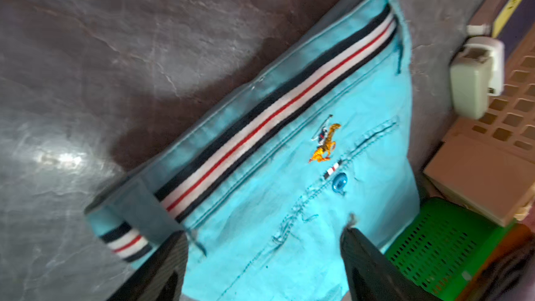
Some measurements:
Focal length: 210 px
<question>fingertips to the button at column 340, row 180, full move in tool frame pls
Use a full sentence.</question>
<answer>The TCP reaches the button at column 340, row 180 after a tool-frame translation of 62 millimetres to the right, 30 millimetres down and 70 millimetres forward.</answer>
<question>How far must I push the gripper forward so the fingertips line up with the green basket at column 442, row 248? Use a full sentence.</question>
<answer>Measured along the approach axis, the fingertips are short of the green basket at column 442, row 248 by 126 millimetres.</answer>
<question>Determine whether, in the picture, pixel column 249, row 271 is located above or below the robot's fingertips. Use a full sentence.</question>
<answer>Pixel column 249, row 271 appears below the robot's fingertips in the picture.</answer>
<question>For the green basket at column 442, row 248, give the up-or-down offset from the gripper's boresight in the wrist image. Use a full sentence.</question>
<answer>The end-effector-frame vertical offset from the gripper line to the green basket at column 442, row 248 comes out to 200 millimetres down.</answer>
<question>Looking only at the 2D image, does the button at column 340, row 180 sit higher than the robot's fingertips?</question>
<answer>Yes.</answer>
